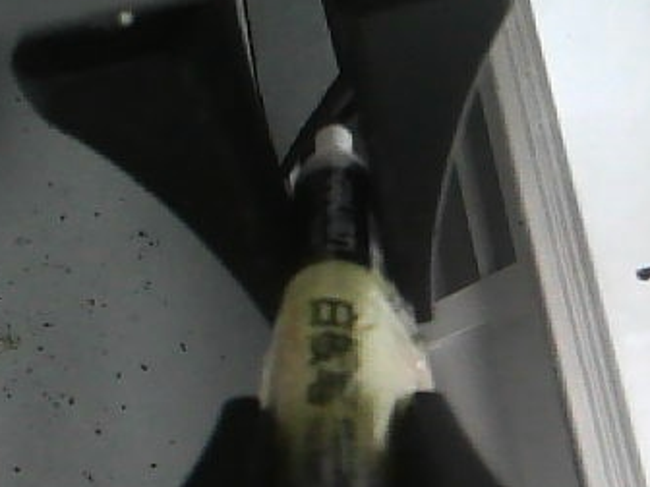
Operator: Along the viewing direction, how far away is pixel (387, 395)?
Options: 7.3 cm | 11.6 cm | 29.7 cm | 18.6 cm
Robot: 11.6 cm
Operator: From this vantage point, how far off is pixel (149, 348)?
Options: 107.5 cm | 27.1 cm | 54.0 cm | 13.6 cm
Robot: 107.5 cm
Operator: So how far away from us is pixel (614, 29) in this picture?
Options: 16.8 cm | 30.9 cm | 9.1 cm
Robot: 30.9 cm
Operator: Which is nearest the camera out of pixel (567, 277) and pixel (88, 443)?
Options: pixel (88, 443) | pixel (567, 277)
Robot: pixel (567, 277)
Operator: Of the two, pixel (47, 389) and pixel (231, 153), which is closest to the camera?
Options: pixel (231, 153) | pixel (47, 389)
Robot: pixel (231, 153)
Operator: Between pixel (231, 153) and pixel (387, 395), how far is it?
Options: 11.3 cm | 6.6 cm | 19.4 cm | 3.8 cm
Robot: 3.8 cm
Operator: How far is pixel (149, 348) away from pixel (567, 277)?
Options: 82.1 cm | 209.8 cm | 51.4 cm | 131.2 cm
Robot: 82.1 cm
